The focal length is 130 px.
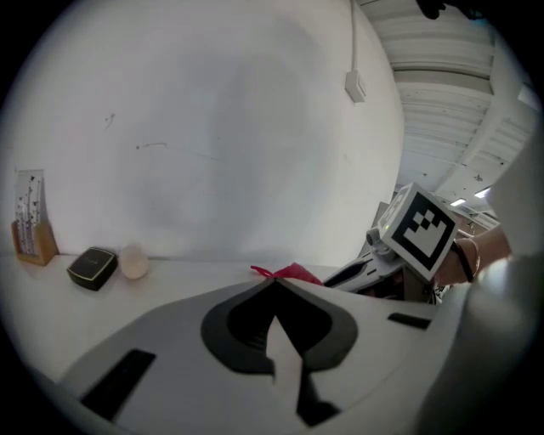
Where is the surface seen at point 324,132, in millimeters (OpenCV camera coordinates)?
(138, -231, 290)

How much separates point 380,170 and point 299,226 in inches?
32.14

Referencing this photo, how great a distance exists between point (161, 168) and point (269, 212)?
212 mm

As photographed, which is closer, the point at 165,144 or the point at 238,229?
the point at 165,144

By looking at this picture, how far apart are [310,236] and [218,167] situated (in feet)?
1.118

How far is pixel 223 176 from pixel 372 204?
1.008 meters

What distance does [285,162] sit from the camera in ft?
0.846

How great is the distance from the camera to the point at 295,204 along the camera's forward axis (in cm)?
31.8

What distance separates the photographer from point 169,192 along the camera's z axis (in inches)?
6.24

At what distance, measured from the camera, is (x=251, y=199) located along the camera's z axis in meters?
0.243

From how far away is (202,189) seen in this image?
18.7cm

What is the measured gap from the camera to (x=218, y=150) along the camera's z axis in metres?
0.179

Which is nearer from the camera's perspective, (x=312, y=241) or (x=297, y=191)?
(x=297, y=191)

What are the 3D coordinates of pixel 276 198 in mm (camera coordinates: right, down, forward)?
(9, -44, 278)

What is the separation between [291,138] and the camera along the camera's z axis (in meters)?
0.245

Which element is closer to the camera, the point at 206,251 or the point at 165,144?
the point at 165,144

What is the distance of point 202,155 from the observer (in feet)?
0.554

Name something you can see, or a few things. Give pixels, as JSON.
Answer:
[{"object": "small white box", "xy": [356, 86]}]
